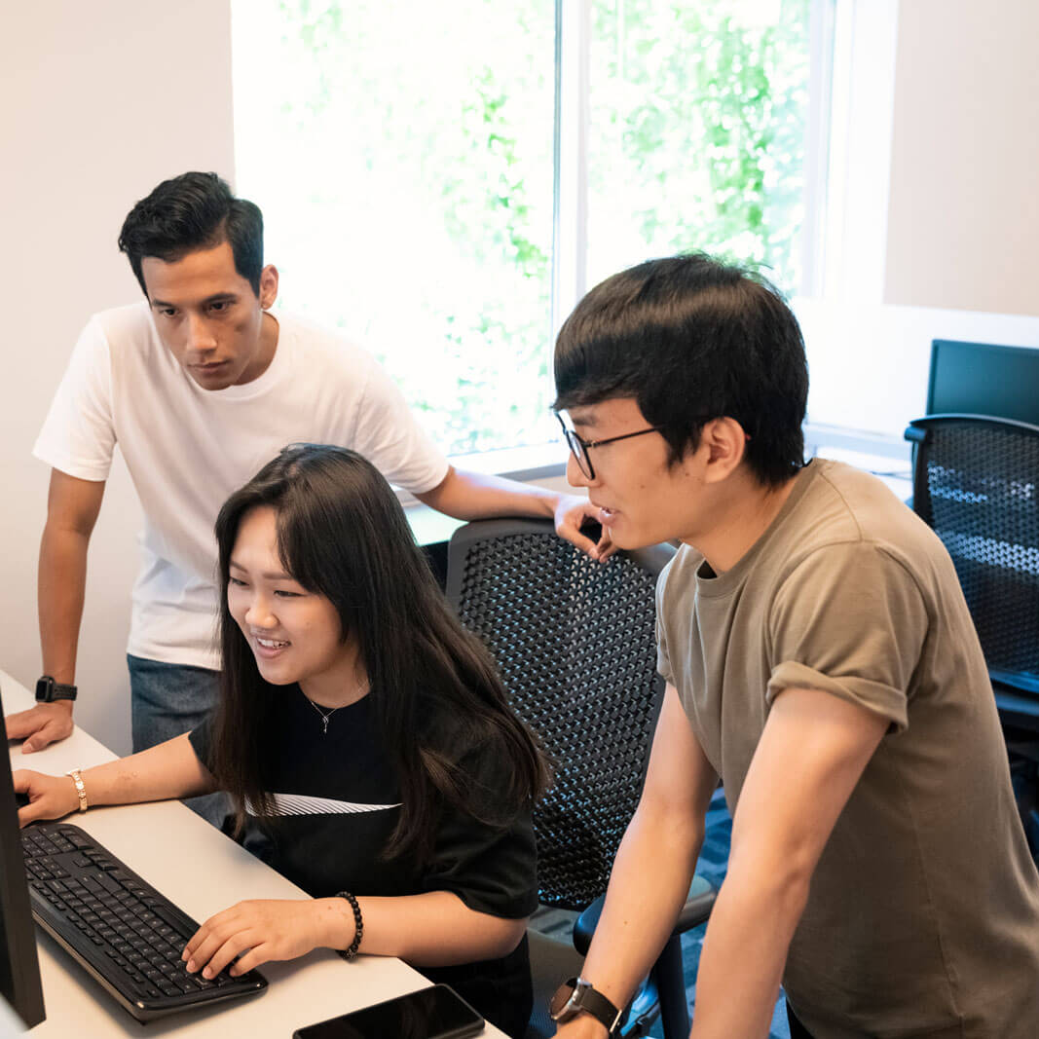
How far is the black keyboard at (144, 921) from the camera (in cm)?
128.6
